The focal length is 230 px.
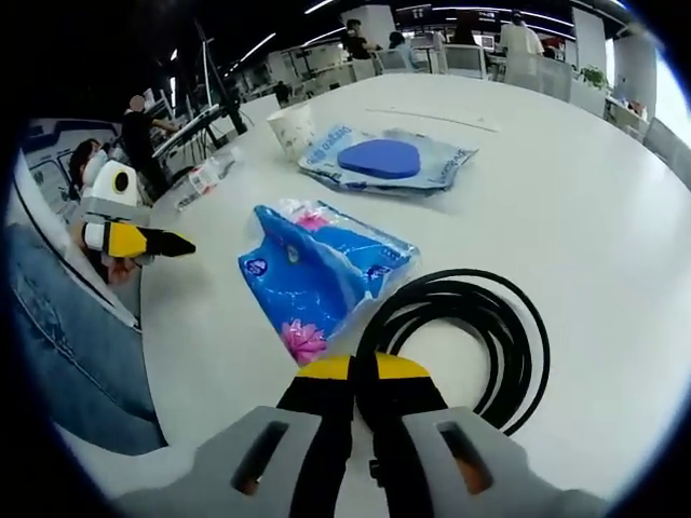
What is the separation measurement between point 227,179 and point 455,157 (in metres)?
0.40

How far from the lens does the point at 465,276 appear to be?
5.72 inches

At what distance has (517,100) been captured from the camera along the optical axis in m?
0.40

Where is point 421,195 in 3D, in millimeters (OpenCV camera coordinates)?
(60, -53, 210)

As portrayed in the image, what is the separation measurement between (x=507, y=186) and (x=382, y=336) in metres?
0.20

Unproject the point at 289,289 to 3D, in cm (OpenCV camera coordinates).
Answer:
(-5.1, 2.9, 16.3)

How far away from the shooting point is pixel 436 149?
9.43 inches

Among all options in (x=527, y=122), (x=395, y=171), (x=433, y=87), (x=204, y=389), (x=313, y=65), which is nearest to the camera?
(x=204, y=389)

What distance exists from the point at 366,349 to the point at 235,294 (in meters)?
0.13

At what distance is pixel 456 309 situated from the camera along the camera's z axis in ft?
0.42

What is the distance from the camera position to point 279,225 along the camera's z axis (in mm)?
173

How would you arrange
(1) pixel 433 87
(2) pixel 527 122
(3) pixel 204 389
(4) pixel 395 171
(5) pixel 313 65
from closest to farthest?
(3) pixel 204 389
(4) pixel 395 171
(2) pixel 527 122
(1) pixel 433 87
(5) pixel 313 65

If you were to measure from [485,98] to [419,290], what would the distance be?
56.9 cm

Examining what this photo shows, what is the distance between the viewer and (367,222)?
0.20 meters

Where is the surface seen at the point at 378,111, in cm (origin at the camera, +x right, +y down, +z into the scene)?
(4.2, -29.9, 42.3)

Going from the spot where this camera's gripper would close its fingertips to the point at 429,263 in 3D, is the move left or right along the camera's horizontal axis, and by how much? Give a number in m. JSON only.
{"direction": "right", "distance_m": 0.040}

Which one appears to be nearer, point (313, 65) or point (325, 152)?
point (325, 152)

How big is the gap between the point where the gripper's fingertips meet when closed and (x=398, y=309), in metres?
0.03

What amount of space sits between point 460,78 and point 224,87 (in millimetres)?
914

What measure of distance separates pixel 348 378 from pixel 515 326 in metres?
0.10

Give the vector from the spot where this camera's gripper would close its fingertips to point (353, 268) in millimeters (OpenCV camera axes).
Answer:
(-14, -45, 8)

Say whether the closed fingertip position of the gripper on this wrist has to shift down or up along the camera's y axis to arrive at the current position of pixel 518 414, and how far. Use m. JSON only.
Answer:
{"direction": "down", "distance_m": 0.037}

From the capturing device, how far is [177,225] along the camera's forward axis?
32.3 centimetres

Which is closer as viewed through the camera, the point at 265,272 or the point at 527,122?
the point at 265,272

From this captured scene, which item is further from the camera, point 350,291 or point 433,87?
point 433,87

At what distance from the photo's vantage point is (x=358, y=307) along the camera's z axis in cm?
13.2

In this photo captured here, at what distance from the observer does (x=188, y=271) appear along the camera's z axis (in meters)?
0.22
